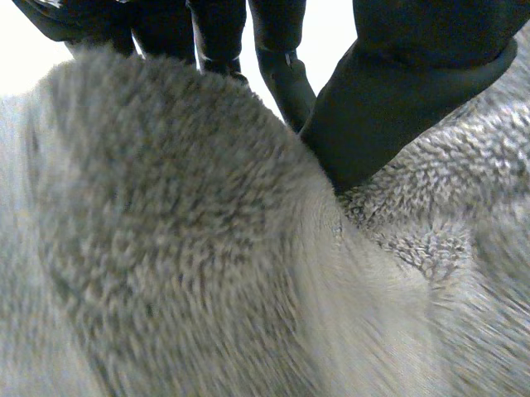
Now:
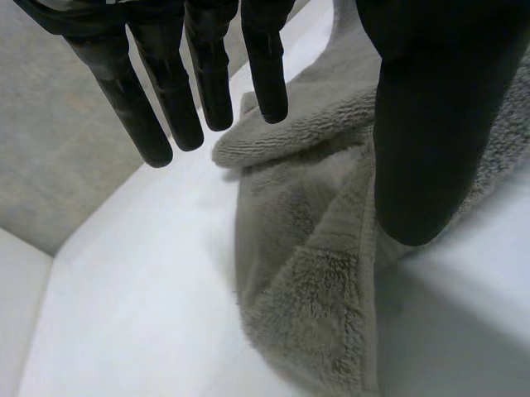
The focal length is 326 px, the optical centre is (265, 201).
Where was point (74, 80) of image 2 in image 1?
out of view
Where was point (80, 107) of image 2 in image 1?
out of view
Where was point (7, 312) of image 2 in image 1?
out of view
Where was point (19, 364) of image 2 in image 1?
out of view
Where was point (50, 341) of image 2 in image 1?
out of view
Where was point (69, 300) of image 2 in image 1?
out of view
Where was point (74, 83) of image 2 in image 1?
out of view
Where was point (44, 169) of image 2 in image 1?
out of view
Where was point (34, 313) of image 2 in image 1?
out of view
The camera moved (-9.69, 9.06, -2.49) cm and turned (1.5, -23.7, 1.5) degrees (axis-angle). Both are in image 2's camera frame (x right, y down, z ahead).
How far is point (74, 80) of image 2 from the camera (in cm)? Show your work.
In image 1: out of view, so can't triangulate
Depth by eye: about 55.9 cm
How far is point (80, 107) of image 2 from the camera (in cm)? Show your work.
In image 1: out of view, so can't triangulate
Depth by eye: about 57.5 cm
